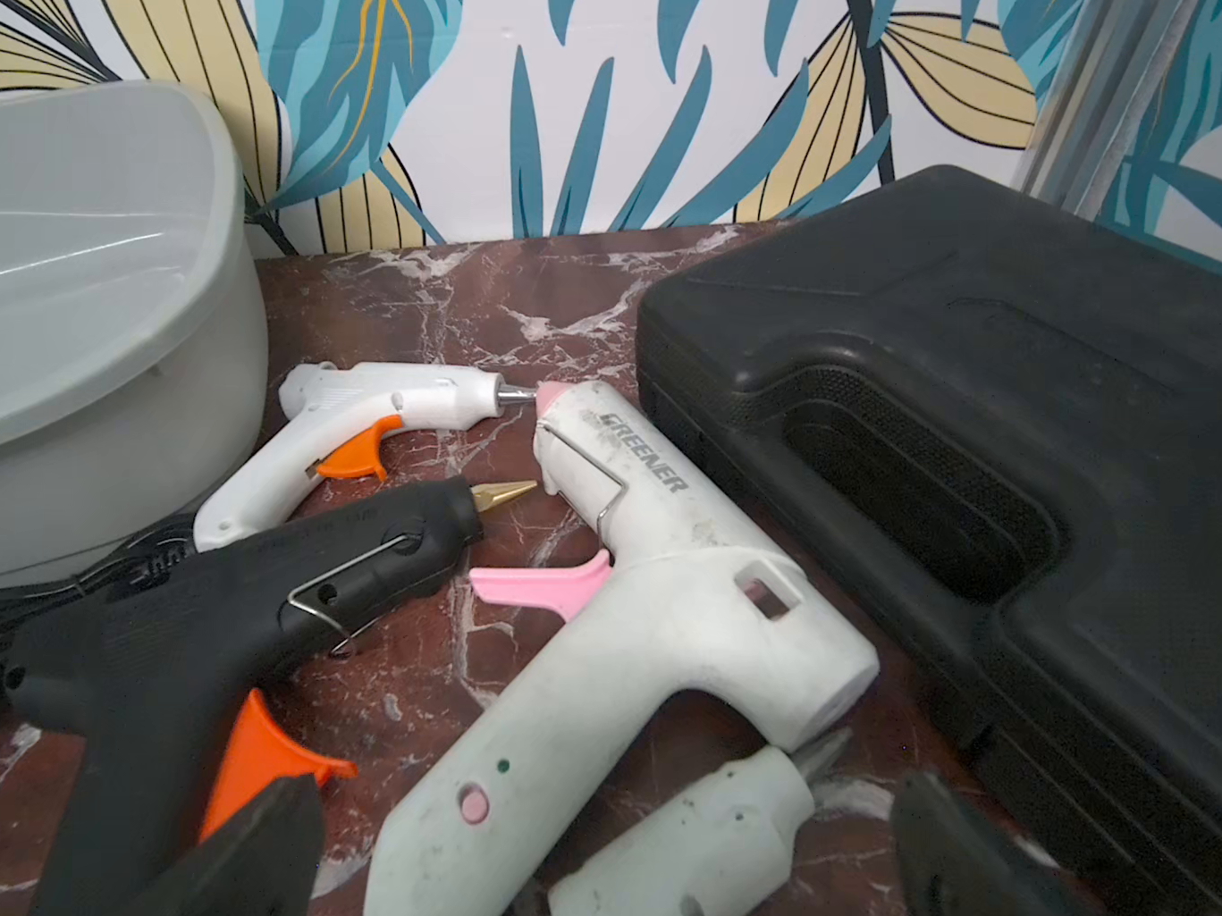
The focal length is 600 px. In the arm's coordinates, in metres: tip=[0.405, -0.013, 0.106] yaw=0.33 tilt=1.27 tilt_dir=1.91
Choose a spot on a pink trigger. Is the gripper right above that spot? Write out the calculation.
Pink trigger: at (559, 587)
Where the gripper would land: (618, 913)
Gap right in the picture ≈ -0.018 m
Gap up in the picture ≈ 0.083 m
Picture right, in the arm's axes = (cos(yaw), sin(yaw)) = (cos(0.33), sin(0.33)) = (0.946, 0.324)
Picture up, in the arm's axes = (-sin(yaw), cos(yaw)) = (-0.324, 0.946)
Move = gap right · picture right + gap up · picture up = -0.018 · (0.946, 0.324) + 0.083 · (-0.324, 0.946) = (-0.044, 0.073) m
New position = tip + move = (0.405, -0.013) + (-0.044, 0.073) = (0.361, 0.060) m
Distance to move = √((-0.044)² + 0.073²) = 0.085 m
Lined up (within 0.02 m)? 0.085 ≥ 0.02, so no
